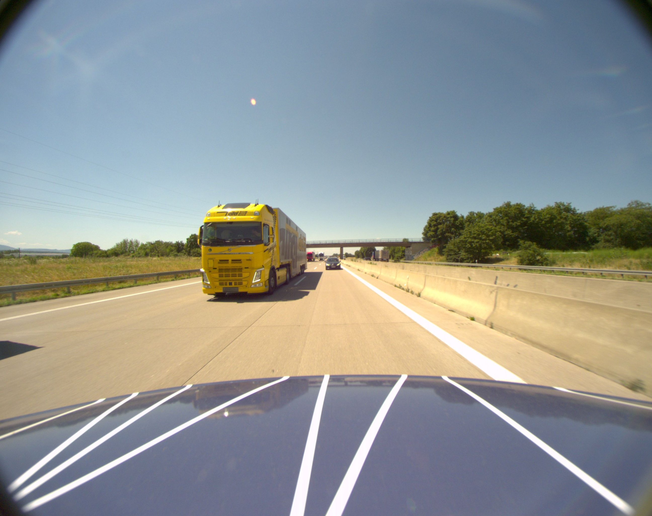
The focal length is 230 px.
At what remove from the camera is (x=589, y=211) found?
169ft

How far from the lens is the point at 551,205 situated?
55328 millimetres

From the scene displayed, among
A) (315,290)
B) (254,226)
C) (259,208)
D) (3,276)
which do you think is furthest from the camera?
(315,290)

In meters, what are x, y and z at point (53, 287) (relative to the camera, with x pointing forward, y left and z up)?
(10.89, 13.02, -1.28)

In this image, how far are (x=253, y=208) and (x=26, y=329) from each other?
711 cm

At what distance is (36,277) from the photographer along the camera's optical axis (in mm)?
13553

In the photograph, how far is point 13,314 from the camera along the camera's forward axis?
8.05m

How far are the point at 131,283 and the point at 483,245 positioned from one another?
167 ft

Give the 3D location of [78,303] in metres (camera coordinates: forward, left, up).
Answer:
(9.85, 10.69, -1.83)

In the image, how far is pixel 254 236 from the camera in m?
9.42

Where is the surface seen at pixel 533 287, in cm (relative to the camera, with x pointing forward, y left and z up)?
(629, -568, -73)

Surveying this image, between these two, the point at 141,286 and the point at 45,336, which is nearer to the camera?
the point at 45,336

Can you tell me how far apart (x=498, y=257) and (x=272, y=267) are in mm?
50174

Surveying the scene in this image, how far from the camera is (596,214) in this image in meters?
52.1

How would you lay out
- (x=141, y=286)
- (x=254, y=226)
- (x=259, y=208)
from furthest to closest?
(x=141, y=286) → (x=259, y=208) → (x=254, y=226)

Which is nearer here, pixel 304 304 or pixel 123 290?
pixel 304 304

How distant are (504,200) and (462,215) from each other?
1267 centimetres

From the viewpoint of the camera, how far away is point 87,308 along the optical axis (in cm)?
862

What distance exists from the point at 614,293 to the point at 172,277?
2804cm

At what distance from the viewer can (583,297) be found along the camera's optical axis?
5066 mm

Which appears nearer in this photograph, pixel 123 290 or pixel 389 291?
pixel 389 291

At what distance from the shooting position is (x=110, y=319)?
6.82 meters

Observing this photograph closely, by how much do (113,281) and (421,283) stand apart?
1730cm
